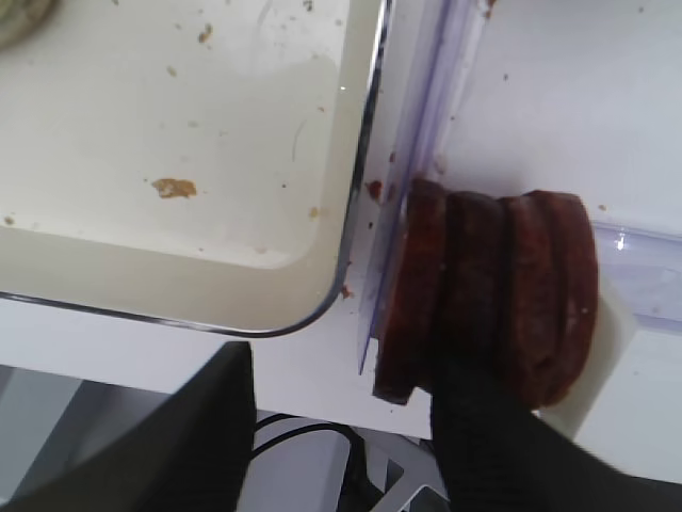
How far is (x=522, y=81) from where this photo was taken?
0.478ft

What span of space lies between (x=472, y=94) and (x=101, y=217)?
125 millimetres

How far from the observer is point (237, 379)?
0.102 metres

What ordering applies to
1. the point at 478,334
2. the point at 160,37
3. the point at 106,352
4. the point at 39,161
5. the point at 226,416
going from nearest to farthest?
the point at 226,416 < the point at 478,334 < the point at 160,37 < the point at 39,161 < the point at 106,352

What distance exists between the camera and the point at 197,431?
0.267 feet

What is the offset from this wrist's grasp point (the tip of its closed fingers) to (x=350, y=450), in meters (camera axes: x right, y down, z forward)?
(0.005, 0.134, 0.296)

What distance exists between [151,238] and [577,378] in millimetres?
136

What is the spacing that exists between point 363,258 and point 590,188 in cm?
7.4

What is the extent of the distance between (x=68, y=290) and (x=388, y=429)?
0.441 ft

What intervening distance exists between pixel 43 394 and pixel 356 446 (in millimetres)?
246

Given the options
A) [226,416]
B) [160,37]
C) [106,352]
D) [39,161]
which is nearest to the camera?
[226,416]

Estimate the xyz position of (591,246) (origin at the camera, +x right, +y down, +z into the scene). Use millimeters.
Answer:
(58, 2, 123)

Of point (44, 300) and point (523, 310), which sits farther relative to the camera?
point (44, 300)

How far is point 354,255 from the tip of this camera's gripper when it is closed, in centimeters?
6.5

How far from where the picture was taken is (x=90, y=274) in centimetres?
17.1

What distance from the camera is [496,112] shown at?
15.0 cm

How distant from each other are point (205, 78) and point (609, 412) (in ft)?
0.626

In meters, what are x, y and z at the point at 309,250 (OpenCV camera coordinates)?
(-0.012, 0.004, 0.175)

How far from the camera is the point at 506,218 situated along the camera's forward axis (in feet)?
0.413

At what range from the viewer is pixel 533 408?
0.124 m

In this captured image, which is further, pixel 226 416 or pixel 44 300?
pixel 44 300

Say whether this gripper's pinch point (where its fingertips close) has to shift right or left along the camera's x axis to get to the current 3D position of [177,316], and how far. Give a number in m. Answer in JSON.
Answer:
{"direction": "left", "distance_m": 0.052}

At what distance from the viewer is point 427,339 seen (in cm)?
12.0

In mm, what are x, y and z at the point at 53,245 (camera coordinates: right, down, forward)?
(-98, 2, 177)

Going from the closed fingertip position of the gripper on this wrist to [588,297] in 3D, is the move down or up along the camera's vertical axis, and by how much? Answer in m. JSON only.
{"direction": "up", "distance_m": 0.020}

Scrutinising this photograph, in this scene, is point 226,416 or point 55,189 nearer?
point 226,416

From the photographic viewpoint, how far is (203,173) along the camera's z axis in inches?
6.48
